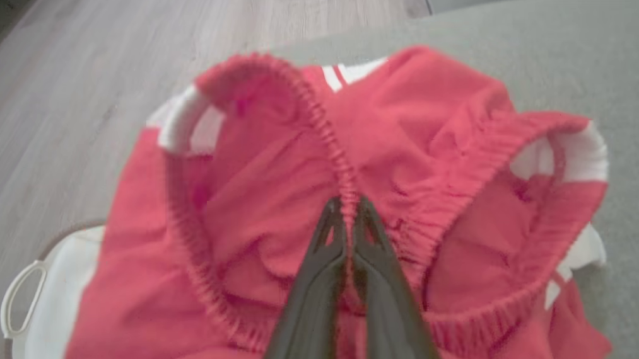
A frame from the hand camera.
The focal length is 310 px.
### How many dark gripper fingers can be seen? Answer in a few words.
Two fingers

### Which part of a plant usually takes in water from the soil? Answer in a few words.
The roots

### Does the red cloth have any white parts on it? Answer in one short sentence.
Yes, the red cloth has white parts on it.

### Guess how far the wooden floor at (134, 33) is from the lens.
About 117.7 cm.

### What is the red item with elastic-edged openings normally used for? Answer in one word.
Wearing

### how much farther is the point at (135, 102) compared to the point at (276, 271)
About 85.0 cm.

### What distance separates the point at (28, 15) from the camera?
About 156.7 cm.

